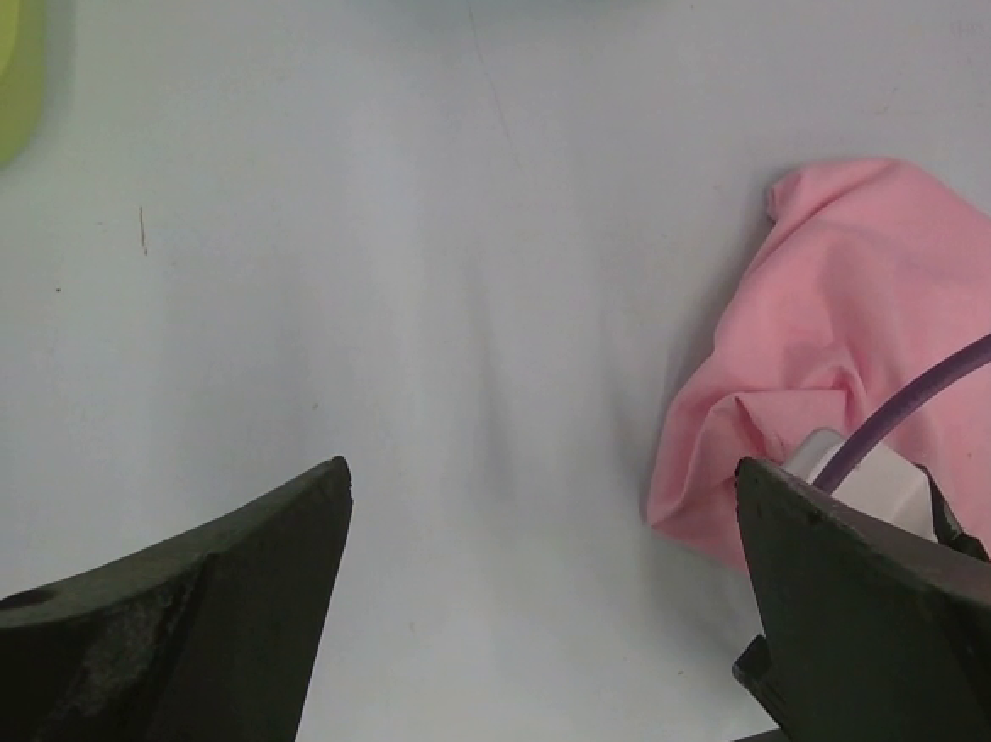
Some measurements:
Prompt: gripper has to go left to reach the pink fabric near 878,273? True or false?
Response: False

Prompt: Camera-to-pink fabric near 878,273 range? (Unit: centimetres)
Response: 42.1

